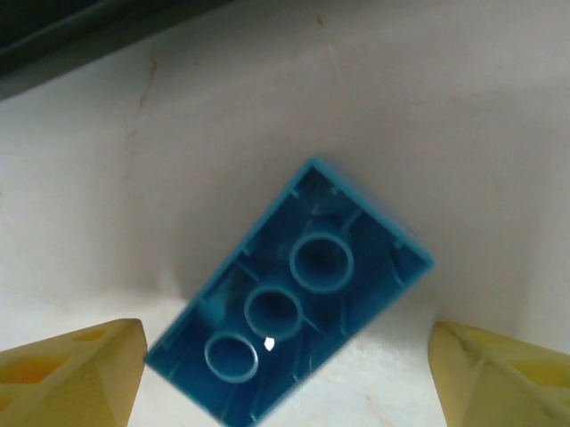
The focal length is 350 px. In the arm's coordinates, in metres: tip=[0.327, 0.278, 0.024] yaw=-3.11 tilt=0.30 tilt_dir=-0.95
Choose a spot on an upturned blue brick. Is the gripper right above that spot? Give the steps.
Upturned blue brick: at (294, 293)
Going straight down, the gripper lands at: (288, 338)
Offset right in the image ≈ 0.004 m
Offset up in the image ≈ 0.020 m
Image right, in the arm's axes = (cos(yaw), sin(yaw)) = (cos(-3.11), sin(-3.11)) = (-1.000, -0.032)
Image up, in the arm's axes = (-sin(yaw), cos(yaw)) = (0.032, -1.000)
Move = offset right * image right + offset up * image up = 0.004 * (-1.000, -0.032) + 0.020 * (0.032, -1.000) = (-0.003, -0.020) m
Target = tip + move = (0.327, 0.278) + (-0.003, -0.020) = (0.324, 0.258) m
Length of the move = sqrt((-0.003)^2 + (-0.020)^2) = 0.02022 m
Lined up (within 0.02 m)? 0.02022 >= 0.02, so no
